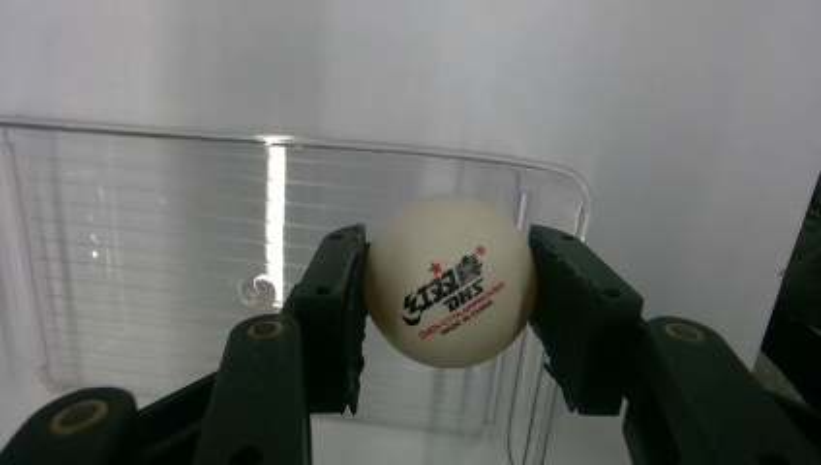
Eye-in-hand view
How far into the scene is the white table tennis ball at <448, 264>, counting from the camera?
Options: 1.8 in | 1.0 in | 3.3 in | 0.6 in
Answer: 3.3 in
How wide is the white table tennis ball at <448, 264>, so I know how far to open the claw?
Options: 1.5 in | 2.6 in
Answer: 1.5 in
